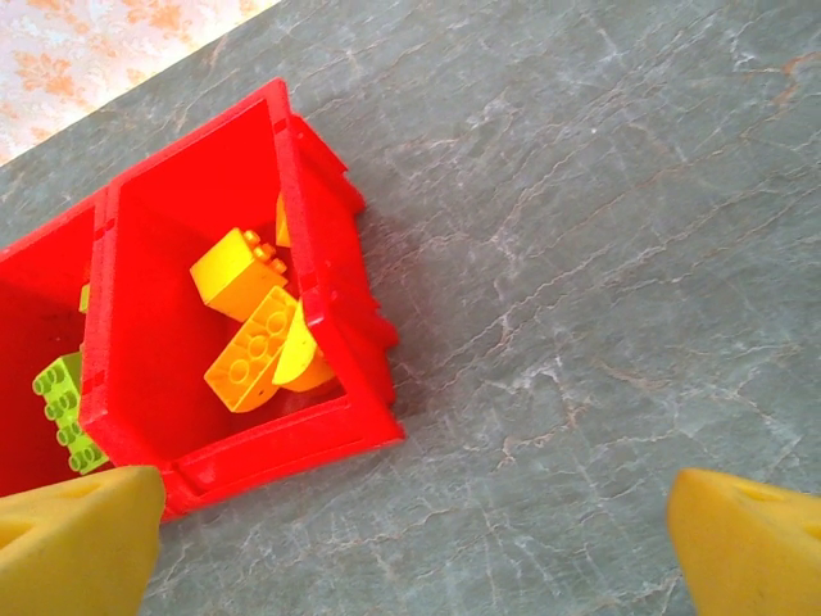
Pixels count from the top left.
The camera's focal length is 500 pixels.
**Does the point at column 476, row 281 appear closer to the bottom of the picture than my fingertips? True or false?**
false

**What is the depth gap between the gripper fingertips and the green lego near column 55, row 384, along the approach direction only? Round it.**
16 centimetres

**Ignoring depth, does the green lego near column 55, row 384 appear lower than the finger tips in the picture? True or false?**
false

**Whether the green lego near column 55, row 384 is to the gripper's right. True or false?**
false

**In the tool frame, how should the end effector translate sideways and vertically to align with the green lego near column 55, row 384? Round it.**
left: 20 centimetres, down: 9 centimetres

